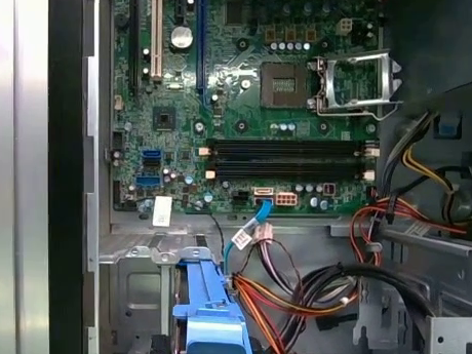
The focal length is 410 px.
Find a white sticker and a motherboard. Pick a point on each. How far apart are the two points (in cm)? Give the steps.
White sticker: pixel (163, 202), depth: about 32.1 cm
Motherboard: pixel (225, 33), depth: about 37.3 cm
Difference across the image: about 16.5 cm
Depth difference = 37.3 - 32.1 = 5.2 cm
Straight-line distance = sqrt(difference across the image^2 + depth difference^2) = sqrt(16.5^2 + 5.2^2) = 17.3 cm
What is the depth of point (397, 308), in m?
0.334
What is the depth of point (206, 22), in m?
0.372
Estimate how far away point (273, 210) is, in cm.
37.7
